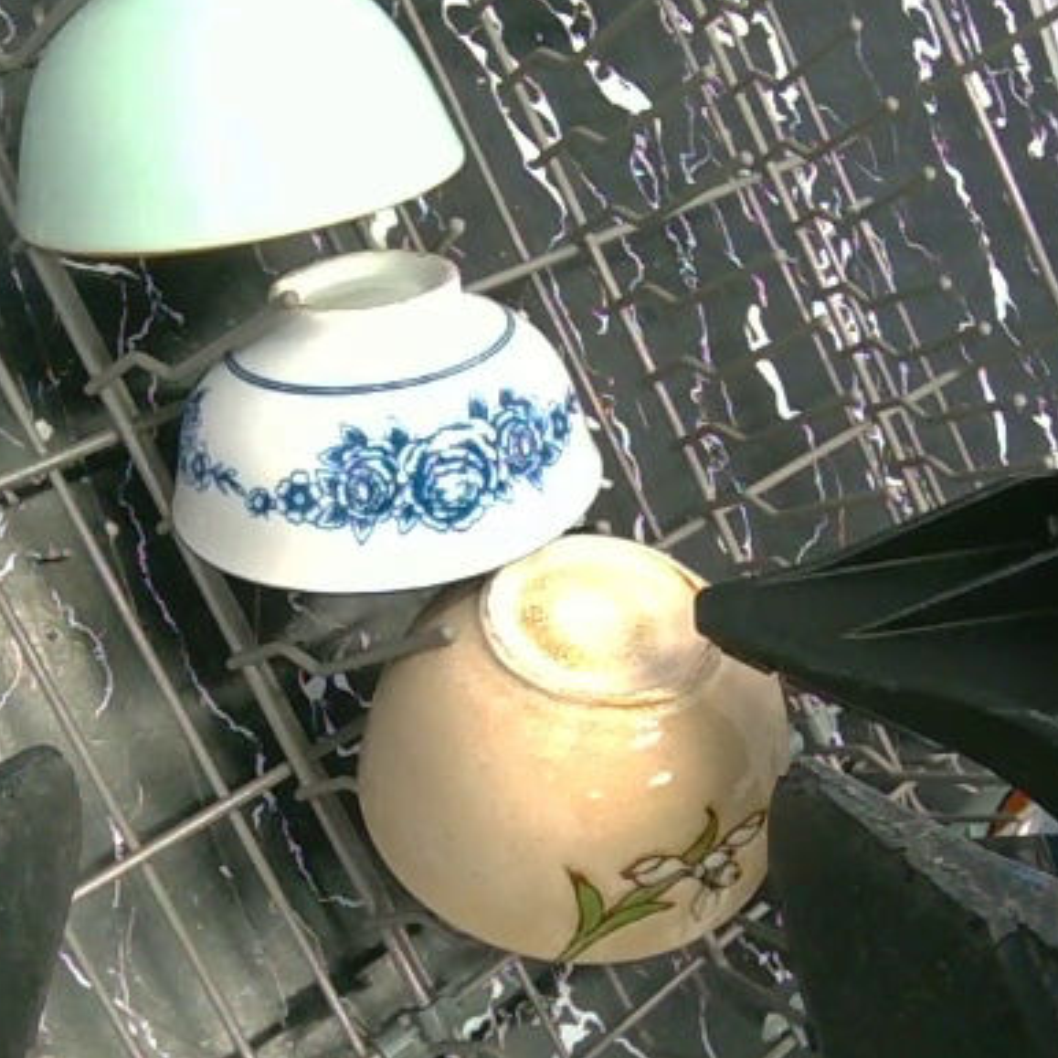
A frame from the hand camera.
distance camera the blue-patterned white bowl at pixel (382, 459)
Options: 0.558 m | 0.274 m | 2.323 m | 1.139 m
0.274 m
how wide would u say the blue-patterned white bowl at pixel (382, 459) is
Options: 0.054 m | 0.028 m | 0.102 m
0.102 m
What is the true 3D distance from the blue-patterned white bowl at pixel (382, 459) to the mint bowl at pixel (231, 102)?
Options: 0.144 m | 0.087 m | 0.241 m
0.087 m
